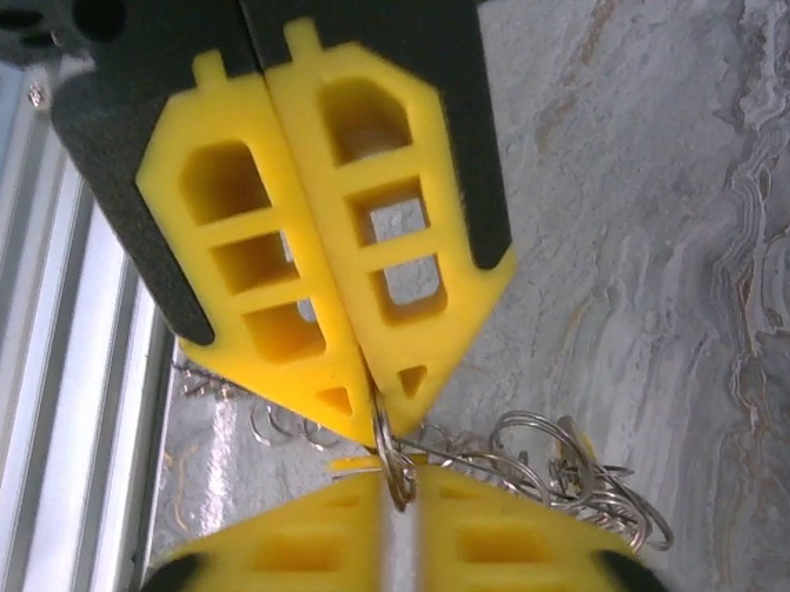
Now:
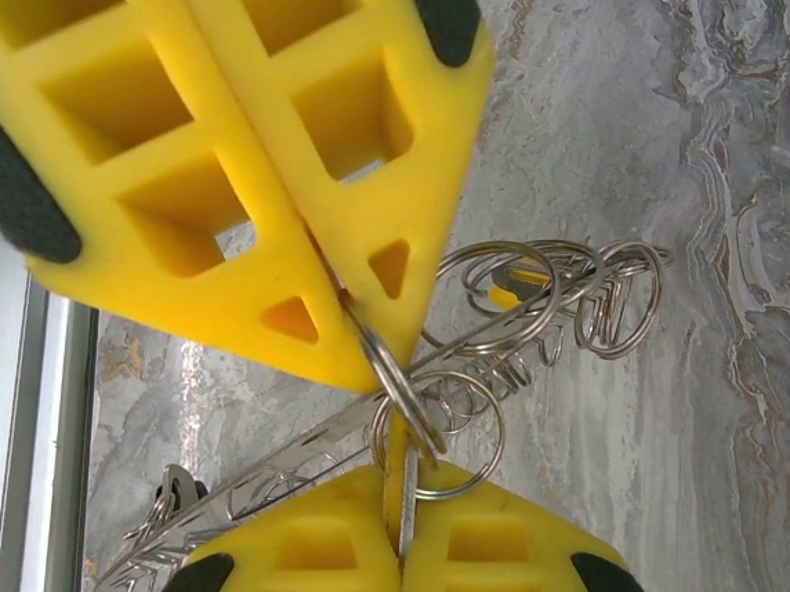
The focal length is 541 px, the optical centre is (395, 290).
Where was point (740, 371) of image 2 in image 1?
[741, 384]
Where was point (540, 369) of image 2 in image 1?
[561, 355]
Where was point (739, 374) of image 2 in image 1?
[739, 386]
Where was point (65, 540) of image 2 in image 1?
[148, 435]
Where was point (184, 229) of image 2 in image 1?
moved
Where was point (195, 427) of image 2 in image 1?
hidden
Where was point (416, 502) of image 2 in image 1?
moved
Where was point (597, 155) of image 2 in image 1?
[647, 168]
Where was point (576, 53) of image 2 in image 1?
[645, 66]
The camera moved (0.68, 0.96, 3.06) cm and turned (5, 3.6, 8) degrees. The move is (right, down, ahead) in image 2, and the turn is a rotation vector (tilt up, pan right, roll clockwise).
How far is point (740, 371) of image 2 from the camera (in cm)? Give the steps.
Same point in image 1: (741, 384)
Lens distortion: small
With the camera's turn undone = (741, 384) rotated by (-5, -3.6, -8) degrees = (712, 383)
Shift in x = 712 - 740 = -28 px
Pixels from centre = 712 - 395 = 317 px
Depth = (focal length * move right - pixels from centre * move ahead) / shift = (541 * 0.68 - 317 * 3.06) / (-28) = (367.88 - 970.02) / (-28) = -602.14 / (-28) = 21.5 cm
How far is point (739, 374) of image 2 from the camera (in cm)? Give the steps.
Same point in image 1: (739, 386)
Lens distortion: small
With the camera's turn undone = (739, 386) rotated by (-5, -3.6, -8) degrees = (711, 385)
Shift in x = 711 - 739 = -28 px
Pixels from centre = 711 - 395 = 316 px
Depth = (focal length * move right - pixels from centre * move ahead) / shift = (541 * 0.68 - 316 * 3.06) / (-28) = (367.88 - 966.96) / (-28) = -599.08 / (-28) = 21.4 cm
